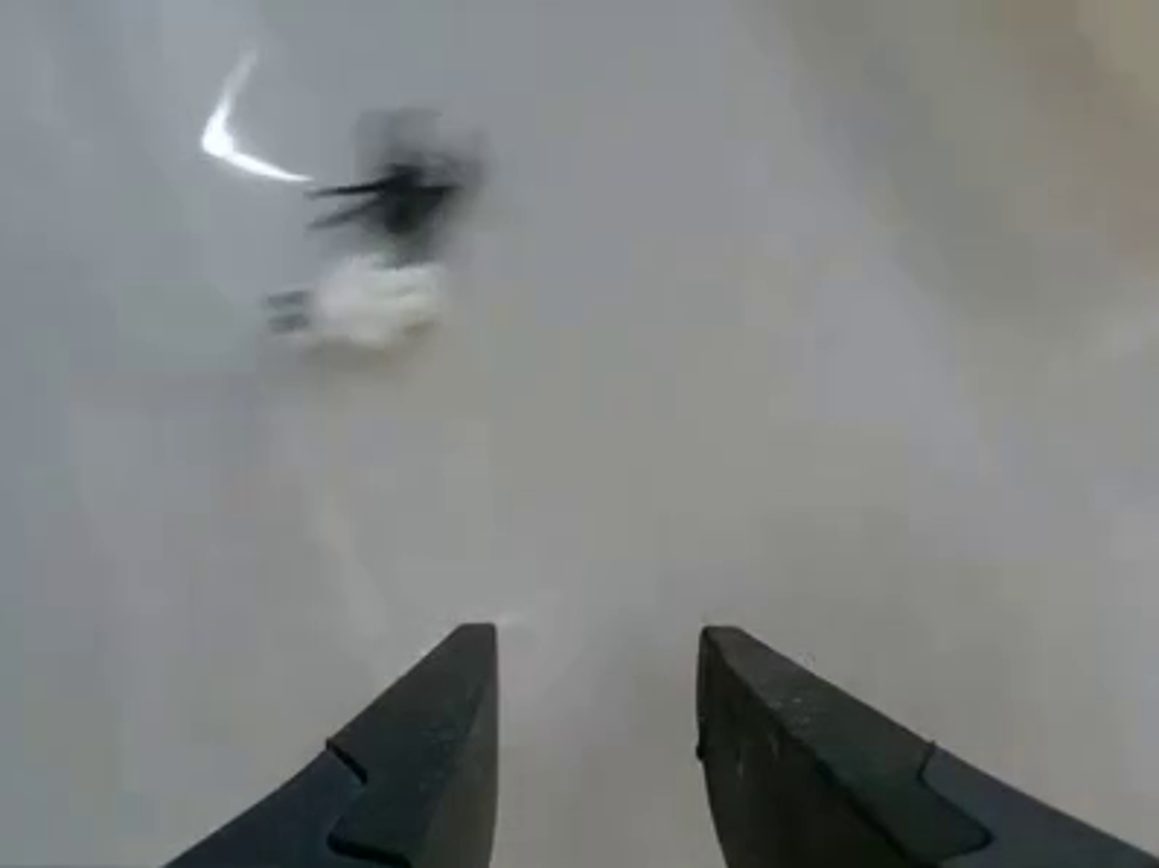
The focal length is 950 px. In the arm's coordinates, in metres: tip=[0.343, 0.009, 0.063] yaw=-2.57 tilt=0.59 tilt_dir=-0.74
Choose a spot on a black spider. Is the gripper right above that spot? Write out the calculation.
Black spider: at (414, 190)
Going straight down, the gripper lands at: (653, 699)
Offset right in the picture ≈ -0.046 m
Offset up in the picture ≈ 0.103 m
Picture right, in the arm's axes = (cos(yaw), sin(yaw)) = (cos(-2.57), sin(-2.57)) = (-0.841, -0.541)
Picture up, in the arm's axes = (-sin(yaw), cos(yaw)) = (0.541, -0.841)
Move = offset right * picture right + offset up * picture up = -0.046 * (-0.841, -0.541) + 0.103 * (0.541, -0.841) = (0.094, -0.062) m
New position = tip + move = (0.343, 0.009) + (0.094, -0.062) = (0.437, -0.053) m
Length of the move = sqrt(0.094^2 + (-0.062)^2) = 0.113 m
Lined up (within 0.02 m)? 0.113 >= 0.02, so no
